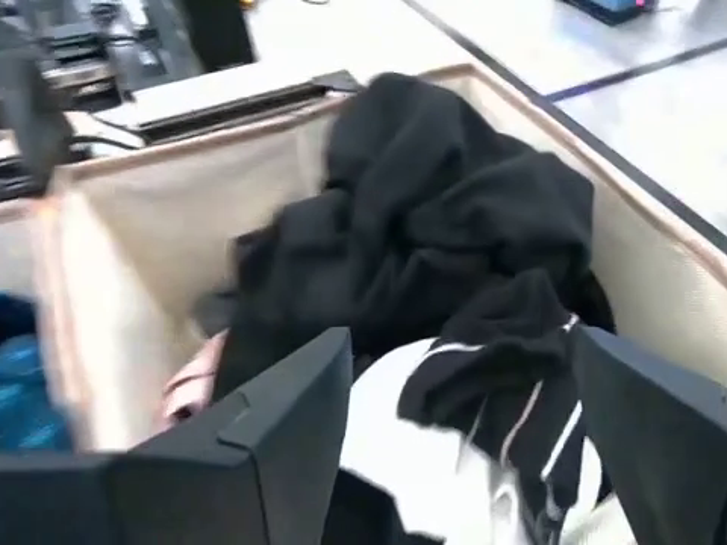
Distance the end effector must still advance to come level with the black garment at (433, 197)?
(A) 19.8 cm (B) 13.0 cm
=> B
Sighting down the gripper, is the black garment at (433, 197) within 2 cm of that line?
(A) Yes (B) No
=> A
